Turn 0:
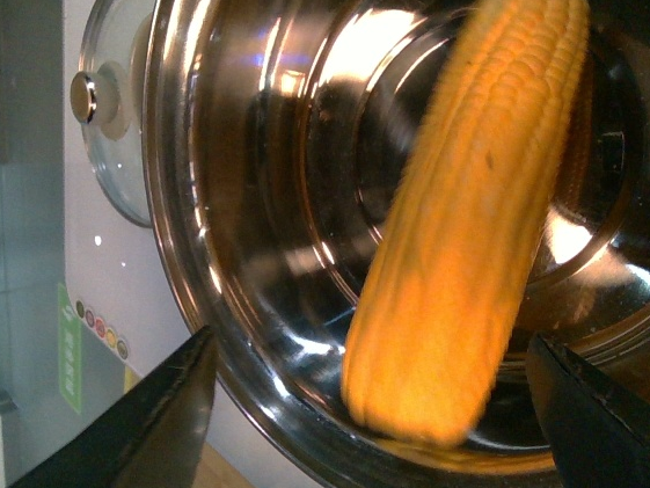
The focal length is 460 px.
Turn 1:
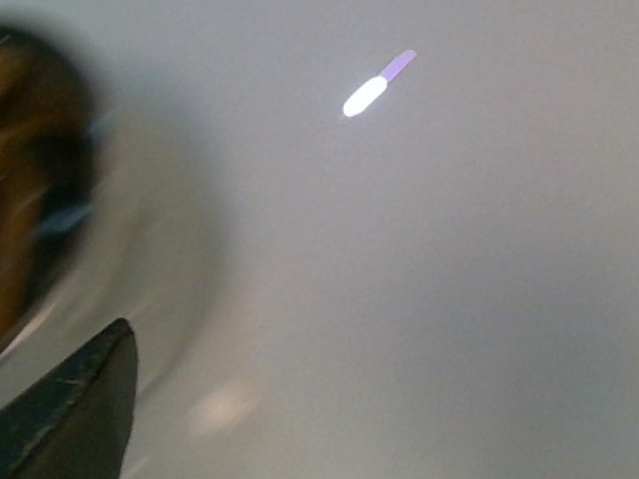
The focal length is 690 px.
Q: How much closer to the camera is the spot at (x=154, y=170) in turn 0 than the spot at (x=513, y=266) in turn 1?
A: 192 mm.
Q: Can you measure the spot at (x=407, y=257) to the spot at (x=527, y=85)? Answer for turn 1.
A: 142 mm.
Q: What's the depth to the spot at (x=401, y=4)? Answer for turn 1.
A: 494 mm.
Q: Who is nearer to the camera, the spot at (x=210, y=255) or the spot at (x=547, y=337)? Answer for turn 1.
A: The spot at (x=547, y=337).
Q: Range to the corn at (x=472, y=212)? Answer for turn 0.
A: 143 mm.
